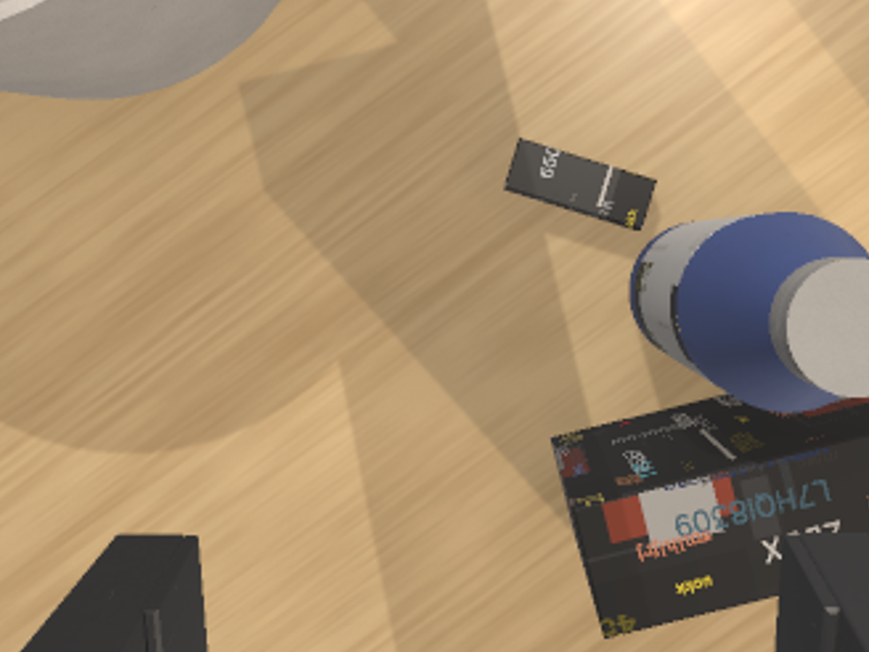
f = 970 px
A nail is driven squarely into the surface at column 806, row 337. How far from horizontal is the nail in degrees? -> approx. 90 degrees
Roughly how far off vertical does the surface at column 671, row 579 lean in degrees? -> approx. 90 degrees
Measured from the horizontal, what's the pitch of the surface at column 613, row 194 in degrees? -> approx. 0 degrees
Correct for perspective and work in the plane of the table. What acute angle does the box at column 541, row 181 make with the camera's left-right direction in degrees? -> approx. 17 degrees
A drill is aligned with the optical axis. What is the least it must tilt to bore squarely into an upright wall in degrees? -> approx. 84 degrees
